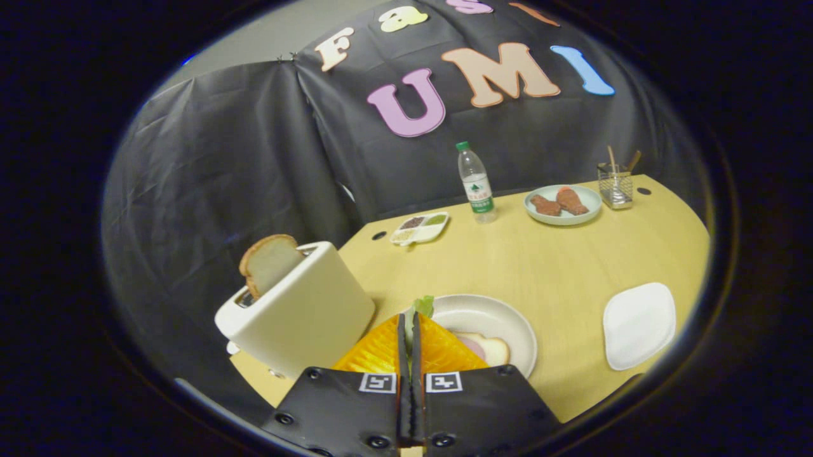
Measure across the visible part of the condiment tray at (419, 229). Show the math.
Actual span ≈ 17.4 cm
Edge pixels: (392, 235), (446, 223)
Span in pixels = √((446 - 392)² + (235 - 223)²) = 55 px
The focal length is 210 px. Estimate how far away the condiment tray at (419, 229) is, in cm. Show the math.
Distance = focal length · actual span / span in pixels = 210 · 17.4 / 55 = 66.4 cm
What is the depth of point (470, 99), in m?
0.617
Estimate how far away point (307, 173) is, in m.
0.859
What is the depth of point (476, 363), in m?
0.081
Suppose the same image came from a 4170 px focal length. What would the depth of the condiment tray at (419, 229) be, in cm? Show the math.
Distance = focal length · actual span / span in pixels = 4170 · 17.4 / 55 = 1319.2 cm
